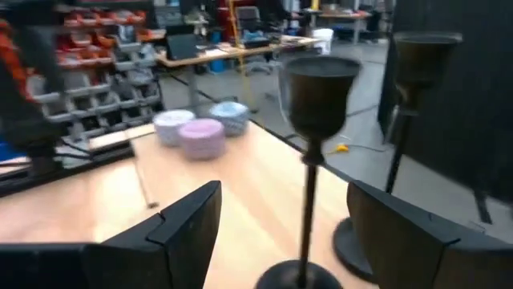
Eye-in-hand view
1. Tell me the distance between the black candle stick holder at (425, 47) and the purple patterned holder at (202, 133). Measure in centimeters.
27 centimeters
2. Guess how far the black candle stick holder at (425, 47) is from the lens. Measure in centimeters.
13 centimeters
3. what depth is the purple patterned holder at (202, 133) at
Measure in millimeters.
343 millimeters
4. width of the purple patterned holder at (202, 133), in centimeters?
6 centimeters
